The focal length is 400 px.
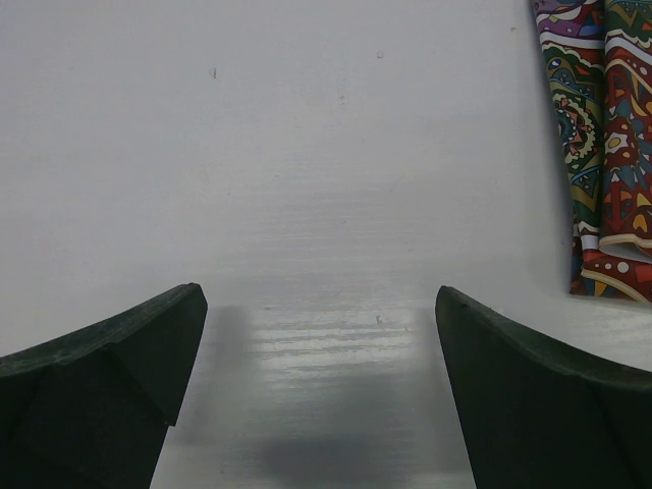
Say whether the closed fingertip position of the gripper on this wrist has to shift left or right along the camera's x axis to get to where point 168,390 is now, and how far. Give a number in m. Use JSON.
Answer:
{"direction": "left", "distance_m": 0.045}

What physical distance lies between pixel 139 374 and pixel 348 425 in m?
0.089

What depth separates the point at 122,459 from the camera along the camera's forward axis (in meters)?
0.095

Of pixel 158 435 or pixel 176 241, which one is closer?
pixel 158 435

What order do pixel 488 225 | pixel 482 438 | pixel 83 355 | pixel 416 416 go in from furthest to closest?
pixel 488 225 → pixel 416 416 → pixel 482 438 → pixel 83 355

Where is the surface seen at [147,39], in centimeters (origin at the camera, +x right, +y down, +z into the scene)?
(-10.7, -12.3, 23.1)

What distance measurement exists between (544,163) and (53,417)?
208 millimetres

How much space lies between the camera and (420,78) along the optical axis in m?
0.212

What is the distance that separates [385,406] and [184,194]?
5.34 inches

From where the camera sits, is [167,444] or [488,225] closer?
[167,444]

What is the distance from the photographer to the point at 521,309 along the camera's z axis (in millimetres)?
170

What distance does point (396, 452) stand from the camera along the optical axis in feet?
0.506

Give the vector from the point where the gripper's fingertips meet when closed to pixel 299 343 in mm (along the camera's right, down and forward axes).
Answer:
(-9, 24, 21)

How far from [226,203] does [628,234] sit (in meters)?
0.172

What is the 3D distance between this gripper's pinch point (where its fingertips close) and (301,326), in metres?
0.030

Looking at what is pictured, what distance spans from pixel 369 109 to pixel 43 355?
0.176 m

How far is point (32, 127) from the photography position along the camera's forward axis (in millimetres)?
215

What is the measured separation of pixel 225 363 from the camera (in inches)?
6.65

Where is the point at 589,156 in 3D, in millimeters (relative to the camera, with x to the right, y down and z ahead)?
(116, -41, 176)

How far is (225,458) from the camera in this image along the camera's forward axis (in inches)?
6.17

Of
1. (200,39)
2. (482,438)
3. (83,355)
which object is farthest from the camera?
(200,39)

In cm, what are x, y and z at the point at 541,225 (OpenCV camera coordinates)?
(9.7, -1.0, 18.1)

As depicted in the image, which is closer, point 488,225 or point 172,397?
point 172,397

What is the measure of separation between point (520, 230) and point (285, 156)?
0.117m

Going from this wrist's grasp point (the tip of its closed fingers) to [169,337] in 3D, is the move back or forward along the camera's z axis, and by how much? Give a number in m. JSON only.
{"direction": "back", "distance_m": 0.029}

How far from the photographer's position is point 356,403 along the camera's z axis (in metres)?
0.161

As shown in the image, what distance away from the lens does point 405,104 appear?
0.679ft
